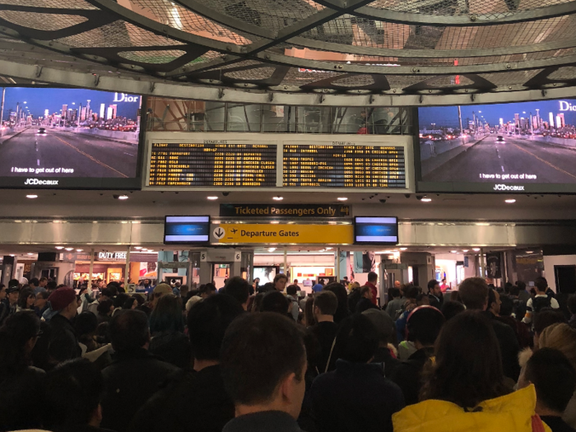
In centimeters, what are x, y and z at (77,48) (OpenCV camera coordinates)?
(-143, -114, 287)

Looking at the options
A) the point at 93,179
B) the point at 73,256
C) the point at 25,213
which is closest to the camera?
the point at 93,179

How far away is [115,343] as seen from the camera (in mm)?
2350

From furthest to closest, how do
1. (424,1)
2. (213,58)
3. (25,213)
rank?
(25,213) → (213,58) → (424,1)

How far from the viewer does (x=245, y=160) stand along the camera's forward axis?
342 inches

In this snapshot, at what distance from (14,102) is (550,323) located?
9.61m

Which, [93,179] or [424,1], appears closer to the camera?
[424,1]

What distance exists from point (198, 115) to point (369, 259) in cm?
772

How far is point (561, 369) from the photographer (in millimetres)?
1671

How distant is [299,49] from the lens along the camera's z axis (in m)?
3.24

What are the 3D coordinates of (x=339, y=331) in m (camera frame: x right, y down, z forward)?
(0.26, 0.57, 2.11)

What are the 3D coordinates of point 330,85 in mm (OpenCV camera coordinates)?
(350, -1073, 3492)

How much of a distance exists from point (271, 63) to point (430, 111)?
6.42 meters

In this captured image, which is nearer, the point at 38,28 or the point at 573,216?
the point at 38,28

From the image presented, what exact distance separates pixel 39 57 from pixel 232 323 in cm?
476

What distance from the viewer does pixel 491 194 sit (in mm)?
9000

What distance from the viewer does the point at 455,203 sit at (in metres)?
10.5

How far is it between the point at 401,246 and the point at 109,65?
895cm

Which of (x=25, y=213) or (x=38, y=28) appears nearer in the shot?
(x=38, y=28)

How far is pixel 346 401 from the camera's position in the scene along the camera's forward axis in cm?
190

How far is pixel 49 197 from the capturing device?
10.2 meters

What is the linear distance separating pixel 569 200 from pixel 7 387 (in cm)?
1139

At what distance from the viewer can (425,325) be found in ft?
8.04
